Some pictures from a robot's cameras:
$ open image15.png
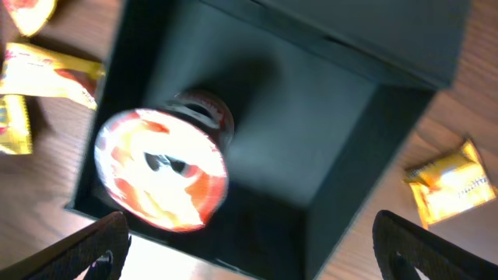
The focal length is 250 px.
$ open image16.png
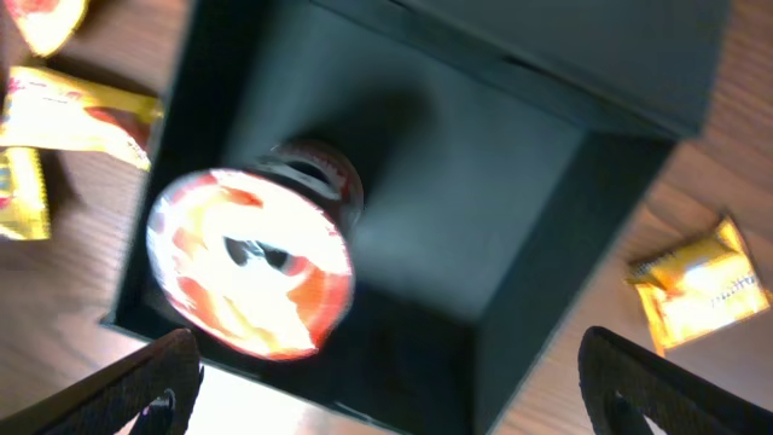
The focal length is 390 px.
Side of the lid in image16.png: left.
